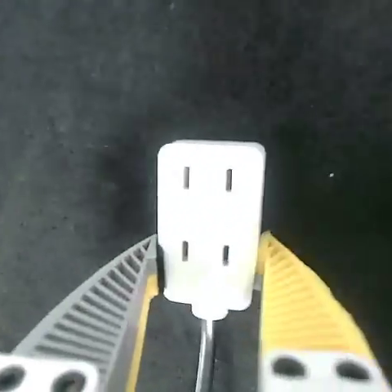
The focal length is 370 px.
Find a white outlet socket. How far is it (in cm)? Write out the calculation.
Location: (212, 221)
Edge pixels: (163, 264), (255, 267)
Size in the image = sqrt((255 - 163)^2 + (267 - 264)^2) = 92 px
Actual size ≈ 2.7 cm
Depth = focal length * actual size / size in the image = 370 * 2.7 / 92 = 10.9 cm
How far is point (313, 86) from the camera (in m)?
0.11
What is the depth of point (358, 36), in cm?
10.6
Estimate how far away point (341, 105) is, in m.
0.11
